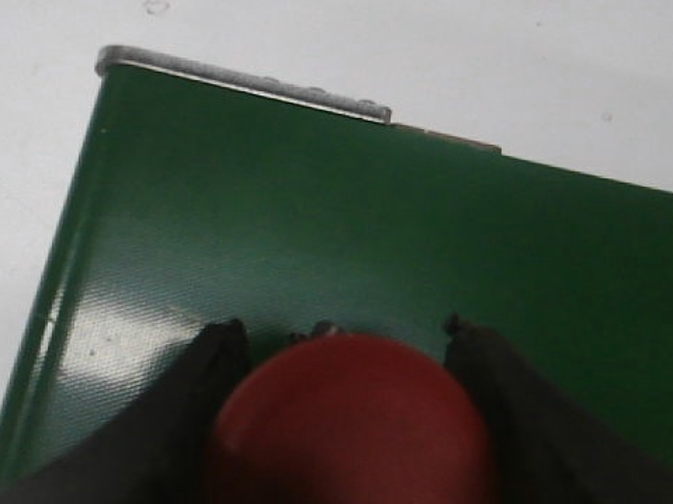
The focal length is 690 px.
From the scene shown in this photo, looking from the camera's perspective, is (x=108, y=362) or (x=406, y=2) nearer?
(x=108, y=362)

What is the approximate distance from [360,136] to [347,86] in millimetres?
82

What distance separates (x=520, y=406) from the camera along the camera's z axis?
3.70 inches

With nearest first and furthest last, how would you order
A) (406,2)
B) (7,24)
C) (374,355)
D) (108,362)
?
(374,355) → (108,362) → (7,24) → (406,2)

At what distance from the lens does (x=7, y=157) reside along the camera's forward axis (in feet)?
0.789

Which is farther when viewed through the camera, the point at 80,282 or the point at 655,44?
the point at 655,44

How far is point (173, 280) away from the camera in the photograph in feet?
0.572

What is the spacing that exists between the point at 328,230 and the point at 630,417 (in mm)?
92

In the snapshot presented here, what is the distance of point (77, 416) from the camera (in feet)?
0.546

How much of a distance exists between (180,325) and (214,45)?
5.05 inches

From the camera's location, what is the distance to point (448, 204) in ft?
0.611

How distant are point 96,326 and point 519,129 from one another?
175 millimetres

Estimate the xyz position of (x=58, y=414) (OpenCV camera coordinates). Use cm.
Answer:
(-6.5, 3.8, 16.6)

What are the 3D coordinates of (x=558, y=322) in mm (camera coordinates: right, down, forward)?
(59, 19, 184)

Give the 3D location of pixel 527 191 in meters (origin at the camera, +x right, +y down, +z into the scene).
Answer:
(0.053, -0.017, 0.189)

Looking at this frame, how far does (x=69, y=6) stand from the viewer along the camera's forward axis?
253 millimetres

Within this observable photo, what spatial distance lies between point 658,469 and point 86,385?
0.430 ft

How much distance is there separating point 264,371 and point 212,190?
0.273 feet

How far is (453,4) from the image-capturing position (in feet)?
0.894

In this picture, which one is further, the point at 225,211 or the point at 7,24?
the point at 7,24

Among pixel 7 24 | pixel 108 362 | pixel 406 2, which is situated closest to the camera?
pixel 108 362

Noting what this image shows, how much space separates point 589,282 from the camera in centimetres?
18.7

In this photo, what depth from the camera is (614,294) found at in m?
0.187
